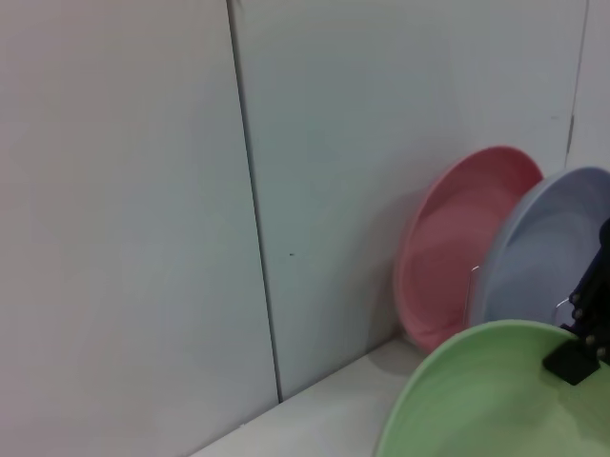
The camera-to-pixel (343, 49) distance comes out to 0.415 meters.
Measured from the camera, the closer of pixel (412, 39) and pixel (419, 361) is pixel (412, 39).
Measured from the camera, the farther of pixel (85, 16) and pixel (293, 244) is pixel (293, 244).
